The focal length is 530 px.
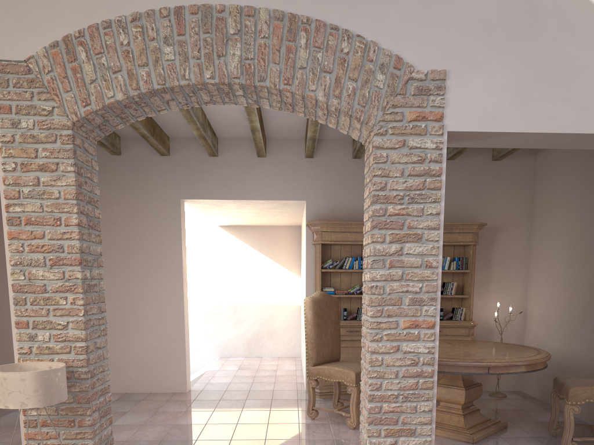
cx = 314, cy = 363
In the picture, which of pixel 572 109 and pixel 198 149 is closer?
pixel 572 109

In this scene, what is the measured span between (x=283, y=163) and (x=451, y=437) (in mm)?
3568

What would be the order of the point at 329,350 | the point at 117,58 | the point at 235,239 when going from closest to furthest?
the point at 117,58 → the point at 329,350 → the point at 235,239

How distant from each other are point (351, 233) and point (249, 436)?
8.60ft

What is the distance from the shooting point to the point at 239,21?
3020mm

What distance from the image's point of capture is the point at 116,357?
244 inches

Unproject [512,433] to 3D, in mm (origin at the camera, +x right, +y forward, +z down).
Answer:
(1761, 4684, 627)

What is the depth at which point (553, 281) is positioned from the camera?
5.68 metres

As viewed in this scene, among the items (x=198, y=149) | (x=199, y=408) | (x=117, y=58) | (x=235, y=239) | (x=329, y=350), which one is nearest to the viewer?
(x=117, y=58)

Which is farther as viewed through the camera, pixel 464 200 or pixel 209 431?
pixel 464 200

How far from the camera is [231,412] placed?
5.35 m

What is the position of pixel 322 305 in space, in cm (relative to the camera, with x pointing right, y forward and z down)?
(7, 502, -55)

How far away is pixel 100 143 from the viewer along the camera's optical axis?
17.6 ft

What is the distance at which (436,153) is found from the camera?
318 cm

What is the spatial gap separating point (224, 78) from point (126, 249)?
3388 mm

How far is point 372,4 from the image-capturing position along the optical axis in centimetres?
305

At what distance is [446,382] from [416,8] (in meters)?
2.84

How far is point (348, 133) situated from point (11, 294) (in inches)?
93.5

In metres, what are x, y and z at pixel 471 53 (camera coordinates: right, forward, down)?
(0.93, 3.11, -1.84)

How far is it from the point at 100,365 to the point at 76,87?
5.50 ft

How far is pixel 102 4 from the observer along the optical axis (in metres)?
2.99

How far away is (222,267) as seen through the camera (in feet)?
29.4

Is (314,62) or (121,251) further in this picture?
(121,251)
